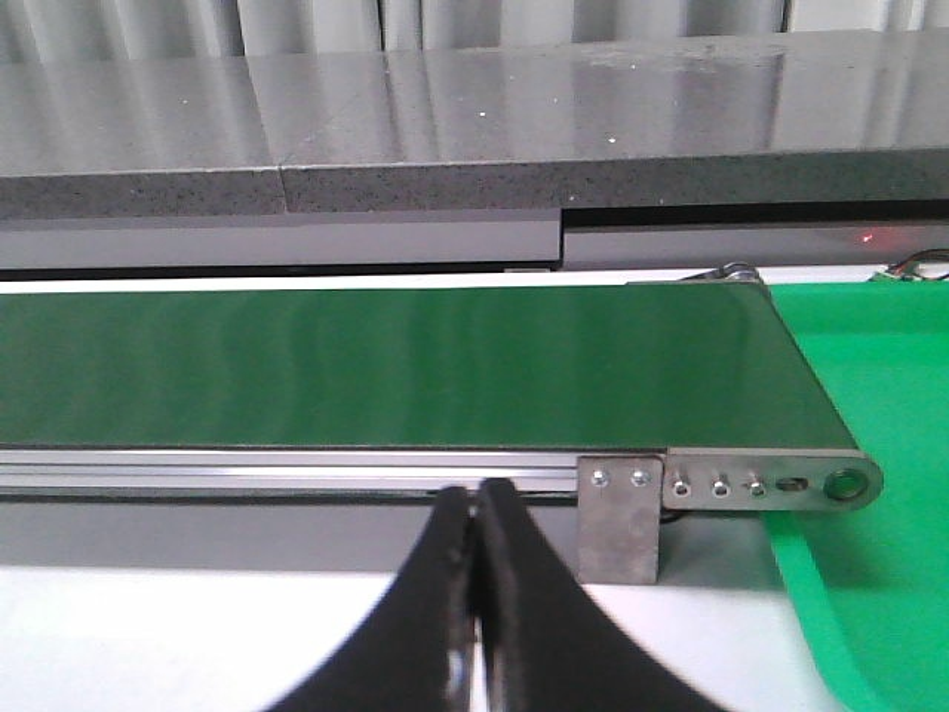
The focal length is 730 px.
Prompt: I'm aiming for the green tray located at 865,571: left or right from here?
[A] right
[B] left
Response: [A] right

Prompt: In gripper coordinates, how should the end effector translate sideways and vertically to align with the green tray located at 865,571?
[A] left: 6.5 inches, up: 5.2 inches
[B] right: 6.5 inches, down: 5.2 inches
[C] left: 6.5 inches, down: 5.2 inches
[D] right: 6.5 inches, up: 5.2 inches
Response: [B] right: 6.5 inches, down: 5.2 inches

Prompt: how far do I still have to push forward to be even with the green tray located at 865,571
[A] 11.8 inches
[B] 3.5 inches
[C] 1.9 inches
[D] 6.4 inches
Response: [D] 6.4 inches

